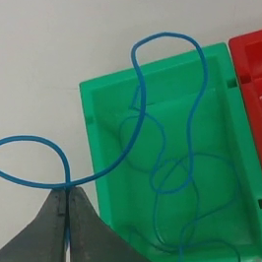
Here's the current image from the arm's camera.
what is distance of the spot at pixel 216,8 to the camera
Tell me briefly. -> The camera is 15.7 inches from the spot at pixel 216,8.
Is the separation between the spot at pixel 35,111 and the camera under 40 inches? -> yep
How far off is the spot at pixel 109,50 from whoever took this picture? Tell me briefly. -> Estimated at 16.3 inches.
